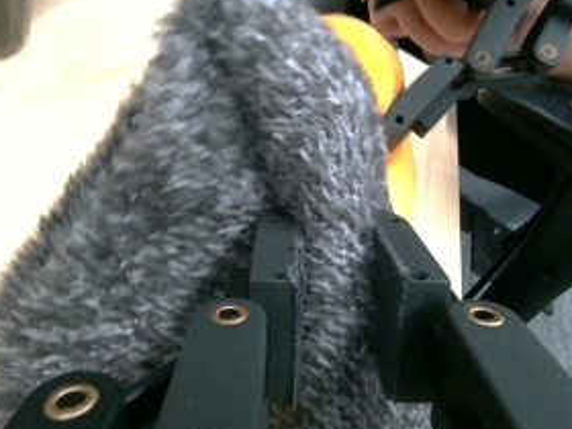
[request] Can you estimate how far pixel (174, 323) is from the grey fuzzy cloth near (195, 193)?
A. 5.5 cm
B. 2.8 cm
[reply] B
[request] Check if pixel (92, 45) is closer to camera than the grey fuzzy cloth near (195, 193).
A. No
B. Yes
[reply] A
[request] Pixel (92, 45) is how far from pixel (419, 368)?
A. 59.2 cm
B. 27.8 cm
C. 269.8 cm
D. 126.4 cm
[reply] B
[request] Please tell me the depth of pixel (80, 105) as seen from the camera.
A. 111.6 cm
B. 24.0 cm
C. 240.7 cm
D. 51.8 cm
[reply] B
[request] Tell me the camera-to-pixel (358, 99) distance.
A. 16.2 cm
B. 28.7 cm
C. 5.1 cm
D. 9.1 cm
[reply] D
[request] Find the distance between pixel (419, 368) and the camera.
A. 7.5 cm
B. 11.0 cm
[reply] A
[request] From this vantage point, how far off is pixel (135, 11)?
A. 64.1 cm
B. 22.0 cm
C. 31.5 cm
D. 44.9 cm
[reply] C
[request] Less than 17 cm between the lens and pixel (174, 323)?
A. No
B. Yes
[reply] B
